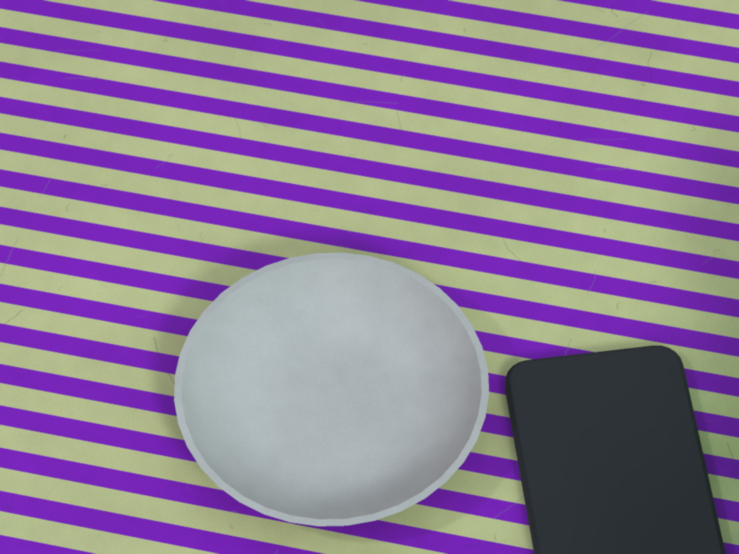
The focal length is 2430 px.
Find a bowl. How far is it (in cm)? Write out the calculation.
Position in the image: (331, 389)
Opposite edges: (175, 389), (488, 389)
Apparent size = 488 - 175 = 313 px
Physical size ~ 12.6 cm
Depth = focal length * physical size / apparent size = 2430 * 12.6 / 313 = 97.8 cm
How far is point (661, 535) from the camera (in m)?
0.959
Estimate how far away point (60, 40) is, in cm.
110.6
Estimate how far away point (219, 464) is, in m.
0.969
